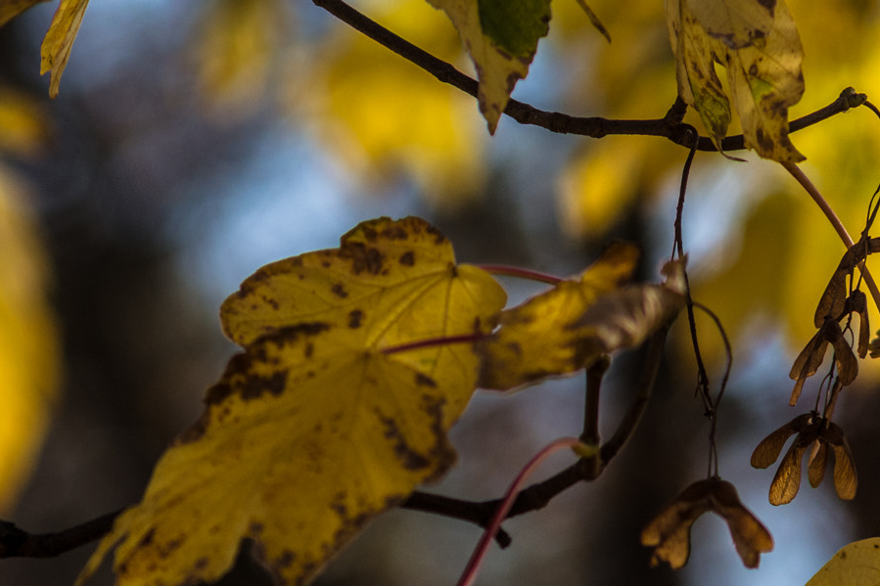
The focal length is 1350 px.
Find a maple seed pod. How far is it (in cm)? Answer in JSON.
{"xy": [692, 511], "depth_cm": 29.9}
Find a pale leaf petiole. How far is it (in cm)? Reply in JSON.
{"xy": [499, 520], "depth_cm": 29.1}
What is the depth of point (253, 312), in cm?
29.8
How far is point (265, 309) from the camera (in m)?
0.299
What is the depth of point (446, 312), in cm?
31.1
